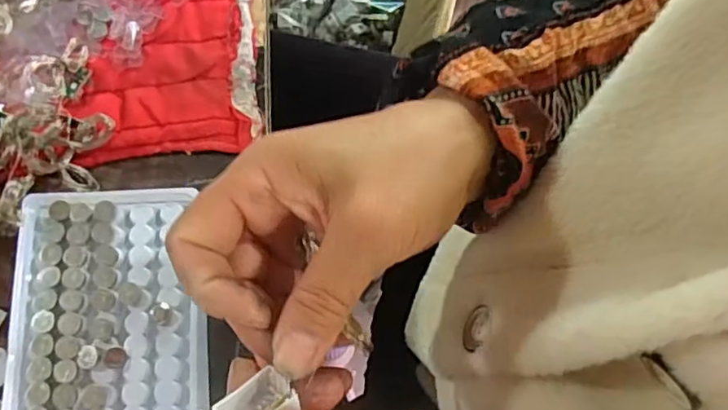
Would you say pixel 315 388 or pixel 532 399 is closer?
pixel 315 388

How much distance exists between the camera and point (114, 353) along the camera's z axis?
289 millimetres

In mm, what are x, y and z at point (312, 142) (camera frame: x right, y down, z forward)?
(-19, -22, 220)

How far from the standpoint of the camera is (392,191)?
0.208 meters

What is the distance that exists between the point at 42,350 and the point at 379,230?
194 millimetres

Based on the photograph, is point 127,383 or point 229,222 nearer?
point 229,222

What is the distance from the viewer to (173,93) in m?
0.368

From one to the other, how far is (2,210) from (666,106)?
0.983ft

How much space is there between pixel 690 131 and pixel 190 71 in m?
0.272

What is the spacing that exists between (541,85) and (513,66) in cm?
1.4

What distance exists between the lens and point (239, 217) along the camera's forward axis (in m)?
0.217

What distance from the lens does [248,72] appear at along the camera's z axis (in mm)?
378

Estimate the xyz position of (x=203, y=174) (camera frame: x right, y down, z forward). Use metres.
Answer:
(-0.095, -0.018, 0.357)

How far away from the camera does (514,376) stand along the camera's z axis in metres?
0.272

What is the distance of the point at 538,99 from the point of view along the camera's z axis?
25.7cm

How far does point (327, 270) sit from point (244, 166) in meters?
0.048

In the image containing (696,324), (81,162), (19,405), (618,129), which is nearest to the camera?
(696,324)

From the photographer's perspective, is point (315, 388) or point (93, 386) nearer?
point (315, 388)

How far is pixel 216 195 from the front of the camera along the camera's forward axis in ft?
0.704

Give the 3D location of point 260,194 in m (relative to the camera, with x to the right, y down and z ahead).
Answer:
(-0.037, -0.004, 0.214)

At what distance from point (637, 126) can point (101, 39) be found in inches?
12.22

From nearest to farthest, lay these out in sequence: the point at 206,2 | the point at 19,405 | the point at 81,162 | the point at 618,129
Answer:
the point at 618,129
the point at 19,405
the point at 81,162
the point at 206,2

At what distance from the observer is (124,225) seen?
12.55 inches
